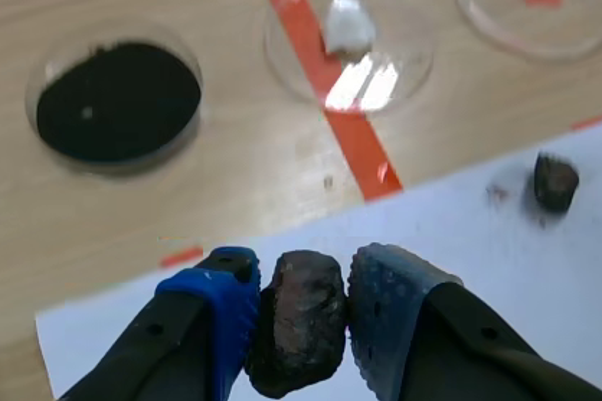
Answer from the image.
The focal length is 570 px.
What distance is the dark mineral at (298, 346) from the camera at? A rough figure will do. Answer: Somewhere near 14 cm.
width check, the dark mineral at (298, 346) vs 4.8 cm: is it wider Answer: no
